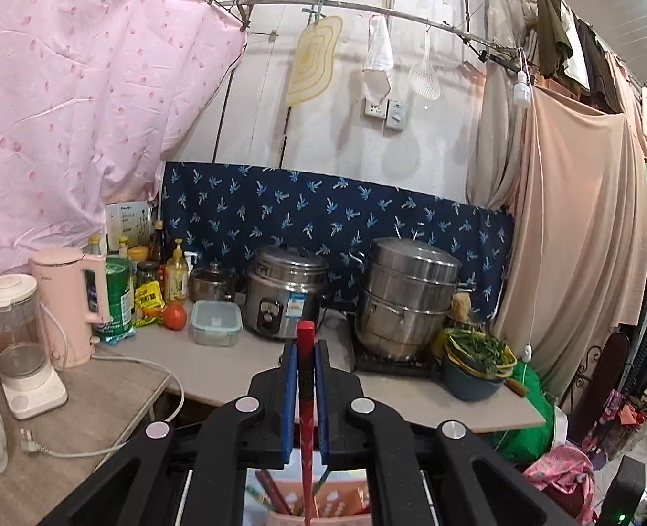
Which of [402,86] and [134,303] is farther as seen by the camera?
[402,86]

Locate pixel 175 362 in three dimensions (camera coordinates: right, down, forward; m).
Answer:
(-0.371, 0.251, 0.640)

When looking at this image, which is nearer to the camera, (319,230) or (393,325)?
(393,325)

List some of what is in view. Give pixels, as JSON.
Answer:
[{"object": "blender", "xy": [18, 343]}, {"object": "red chopstick", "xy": [306, 439]}]

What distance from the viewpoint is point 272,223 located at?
1080mm

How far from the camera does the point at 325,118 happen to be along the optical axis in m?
1.10

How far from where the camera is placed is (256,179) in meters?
1.04

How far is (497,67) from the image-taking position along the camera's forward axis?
0.90m

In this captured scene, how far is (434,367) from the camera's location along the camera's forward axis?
2.647 feet

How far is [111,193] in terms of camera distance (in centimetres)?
78.3

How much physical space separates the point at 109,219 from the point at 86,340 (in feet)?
1.65

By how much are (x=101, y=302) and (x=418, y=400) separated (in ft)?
2.67

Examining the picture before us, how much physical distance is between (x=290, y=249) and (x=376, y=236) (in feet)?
1.10

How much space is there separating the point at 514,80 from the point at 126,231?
5.553 feet

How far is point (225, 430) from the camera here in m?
0.06

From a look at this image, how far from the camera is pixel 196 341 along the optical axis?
76.0 cm

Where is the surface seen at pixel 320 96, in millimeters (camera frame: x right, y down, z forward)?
(-5, -688, 1079)

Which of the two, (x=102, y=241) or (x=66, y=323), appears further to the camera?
(x=102, y=241)
